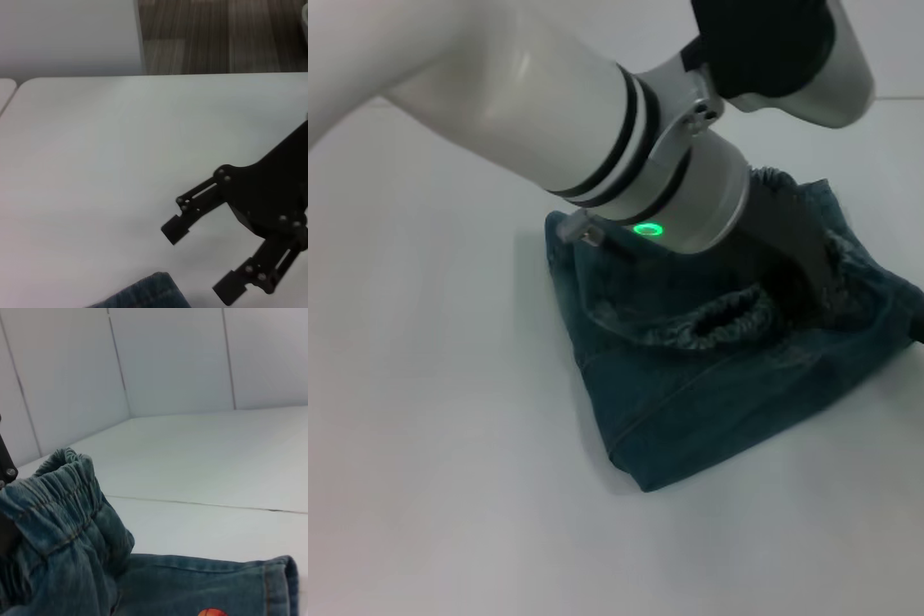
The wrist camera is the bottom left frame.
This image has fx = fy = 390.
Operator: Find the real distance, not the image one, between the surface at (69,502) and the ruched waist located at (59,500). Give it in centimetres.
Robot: About 0.9cm.
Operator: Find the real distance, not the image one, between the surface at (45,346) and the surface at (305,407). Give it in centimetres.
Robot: About 70.0cm.
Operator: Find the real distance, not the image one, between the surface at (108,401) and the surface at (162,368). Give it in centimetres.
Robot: About 20.9cm.
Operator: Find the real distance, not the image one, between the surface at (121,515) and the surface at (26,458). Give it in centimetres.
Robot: About 55.4cm.
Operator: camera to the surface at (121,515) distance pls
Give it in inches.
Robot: Its depth is about 22.6in.
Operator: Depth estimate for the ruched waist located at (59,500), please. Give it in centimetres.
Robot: The ruched waist located at (59,500) sits about 30.5cm away.
